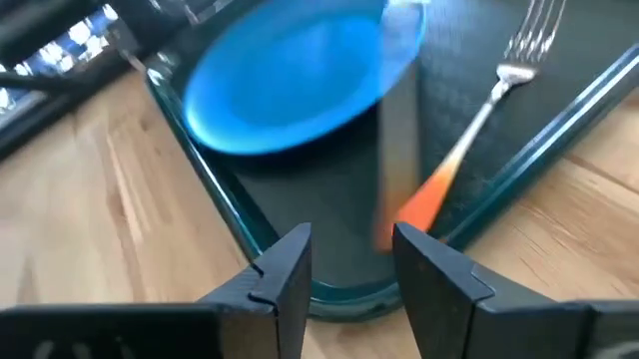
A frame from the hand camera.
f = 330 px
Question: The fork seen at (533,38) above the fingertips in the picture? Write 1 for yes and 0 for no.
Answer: 1

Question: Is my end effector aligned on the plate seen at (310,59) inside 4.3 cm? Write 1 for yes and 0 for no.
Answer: 0

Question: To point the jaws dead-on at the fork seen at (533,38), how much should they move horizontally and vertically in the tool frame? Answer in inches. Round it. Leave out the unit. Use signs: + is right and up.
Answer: [6, 3]

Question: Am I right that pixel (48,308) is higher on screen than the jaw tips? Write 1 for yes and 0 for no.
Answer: 0

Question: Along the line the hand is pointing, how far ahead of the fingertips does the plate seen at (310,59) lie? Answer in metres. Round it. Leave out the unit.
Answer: 0.25

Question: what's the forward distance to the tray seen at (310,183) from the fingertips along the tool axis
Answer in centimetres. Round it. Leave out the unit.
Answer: 13

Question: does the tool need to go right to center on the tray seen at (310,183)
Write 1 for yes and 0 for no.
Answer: 0

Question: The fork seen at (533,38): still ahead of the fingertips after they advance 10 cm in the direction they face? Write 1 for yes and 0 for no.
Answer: 1

